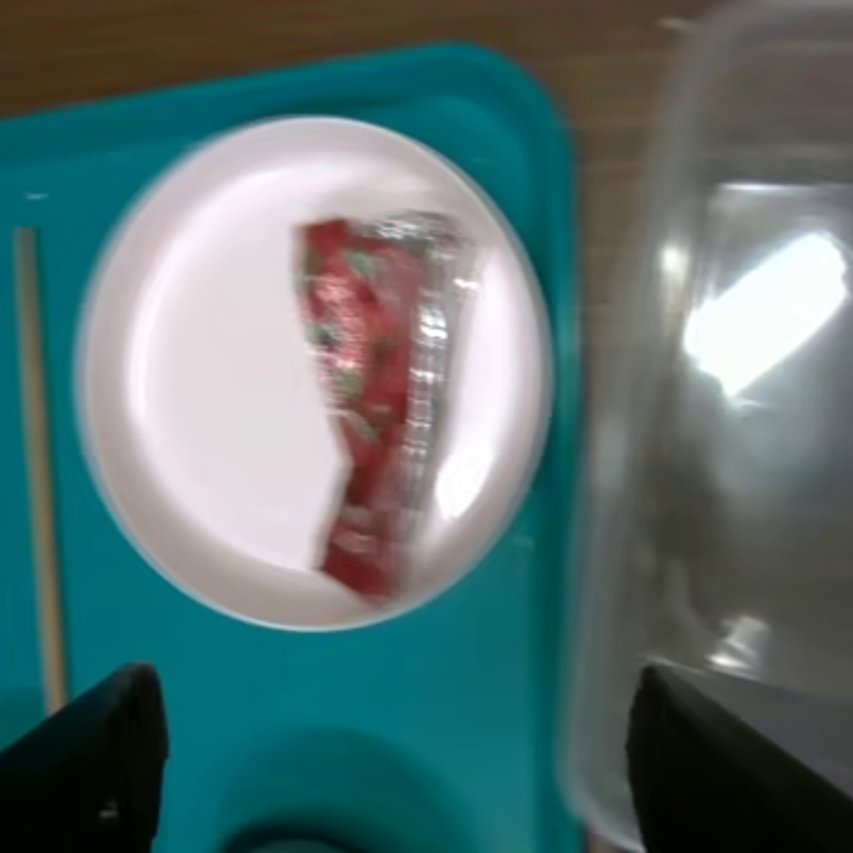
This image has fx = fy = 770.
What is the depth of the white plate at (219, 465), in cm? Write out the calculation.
Physical size ≈ 18.5 cm
Edge pixels: (313, 119), (313, 629)
Size in pixels = 629 - 119 = 510 px
Distance from the camera = focal length × physical size / size in pixels = 770 × 18.5 / 510 = 27.9 cm
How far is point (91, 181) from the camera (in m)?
0.33
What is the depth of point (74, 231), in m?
0.34
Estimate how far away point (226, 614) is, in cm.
31.4
